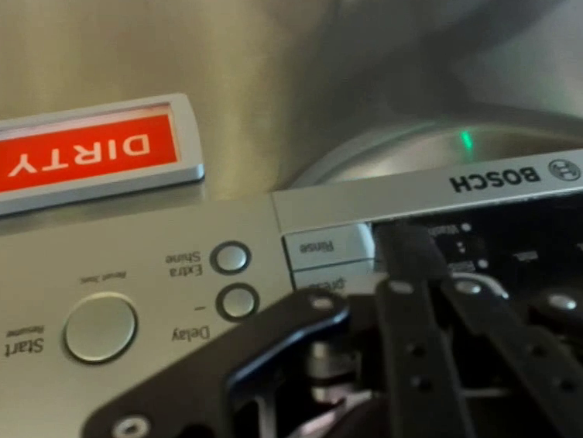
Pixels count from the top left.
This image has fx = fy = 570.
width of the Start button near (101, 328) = 1 inch
